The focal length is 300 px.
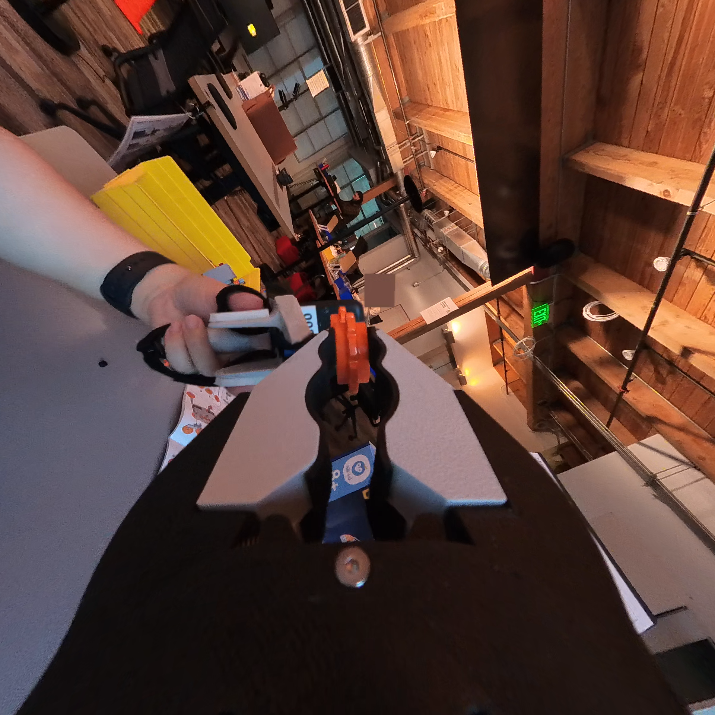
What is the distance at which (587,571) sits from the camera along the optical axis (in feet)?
0.174

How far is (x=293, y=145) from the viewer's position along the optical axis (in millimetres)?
2523

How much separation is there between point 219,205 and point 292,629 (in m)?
3.790

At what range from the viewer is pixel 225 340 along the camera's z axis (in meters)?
0.234

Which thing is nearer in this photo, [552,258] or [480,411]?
[480,411]

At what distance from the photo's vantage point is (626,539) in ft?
10.985

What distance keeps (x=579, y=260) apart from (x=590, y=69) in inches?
69.54

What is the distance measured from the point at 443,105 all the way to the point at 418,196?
10.014ft

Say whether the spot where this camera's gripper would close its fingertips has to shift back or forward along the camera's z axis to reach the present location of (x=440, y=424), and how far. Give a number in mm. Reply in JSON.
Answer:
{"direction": "back", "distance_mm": 71}

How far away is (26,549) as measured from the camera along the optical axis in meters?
0.236

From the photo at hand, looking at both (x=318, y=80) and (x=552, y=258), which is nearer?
(x=552, y=258)

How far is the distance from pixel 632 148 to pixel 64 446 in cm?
377.9

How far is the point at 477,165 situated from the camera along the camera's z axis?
2.666 m

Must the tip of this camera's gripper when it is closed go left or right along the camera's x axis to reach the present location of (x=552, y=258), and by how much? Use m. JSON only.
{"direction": "right", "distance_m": 2.120}

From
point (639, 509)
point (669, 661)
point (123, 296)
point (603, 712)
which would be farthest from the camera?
point (639, 509)

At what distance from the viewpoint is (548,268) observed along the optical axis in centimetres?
363.0

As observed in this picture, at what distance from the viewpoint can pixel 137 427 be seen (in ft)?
1.224

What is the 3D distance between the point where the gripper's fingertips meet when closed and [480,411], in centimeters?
8.1

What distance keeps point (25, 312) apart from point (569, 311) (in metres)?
5.206

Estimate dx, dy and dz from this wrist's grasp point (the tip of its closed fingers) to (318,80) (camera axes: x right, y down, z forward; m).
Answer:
(-0.630, -4.440, 4.671)

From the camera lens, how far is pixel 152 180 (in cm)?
59.0

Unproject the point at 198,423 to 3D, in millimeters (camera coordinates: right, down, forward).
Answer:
(-237, 98, 447)

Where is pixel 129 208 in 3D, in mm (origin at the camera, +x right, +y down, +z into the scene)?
(-347, -227, 457)

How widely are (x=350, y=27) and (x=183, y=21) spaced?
15.877ft

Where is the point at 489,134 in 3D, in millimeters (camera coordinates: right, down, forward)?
(1112, -1869, 2519)

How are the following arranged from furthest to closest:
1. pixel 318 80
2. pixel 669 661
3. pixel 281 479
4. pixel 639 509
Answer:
pixel 318 80 → pixel 639 509 → pixel 669 661 → pixel 281 479

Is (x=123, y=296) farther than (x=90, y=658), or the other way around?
(x=123, y=296)
